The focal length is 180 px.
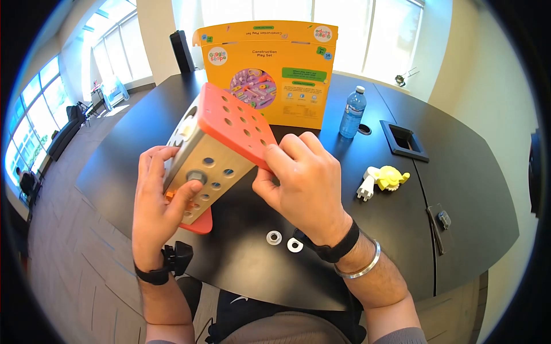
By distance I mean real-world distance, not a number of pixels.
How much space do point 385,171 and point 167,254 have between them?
21.78 inches

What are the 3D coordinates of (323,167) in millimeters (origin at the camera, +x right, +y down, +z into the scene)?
(54, -6, 188)

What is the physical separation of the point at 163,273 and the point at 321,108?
586 mm

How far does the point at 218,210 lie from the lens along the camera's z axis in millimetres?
430

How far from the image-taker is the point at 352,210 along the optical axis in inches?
16.44

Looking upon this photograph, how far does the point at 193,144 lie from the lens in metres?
0.205

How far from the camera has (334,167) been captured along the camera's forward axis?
0.663ft

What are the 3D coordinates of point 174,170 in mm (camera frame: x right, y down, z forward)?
(-143, -4, 228)

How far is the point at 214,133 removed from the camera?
0.196 metres

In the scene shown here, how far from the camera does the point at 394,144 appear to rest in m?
0.554

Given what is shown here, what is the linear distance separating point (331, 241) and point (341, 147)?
441mm

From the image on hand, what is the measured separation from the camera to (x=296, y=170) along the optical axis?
0.588 feet

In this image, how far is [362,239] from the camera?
20.9 cm

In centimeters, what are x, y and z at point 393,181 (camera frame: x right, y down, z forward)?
(33.9, 2.3, 41.7)

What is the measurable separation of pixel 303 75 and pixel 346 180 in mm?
330

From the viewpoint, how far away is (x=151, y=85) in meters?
1.945
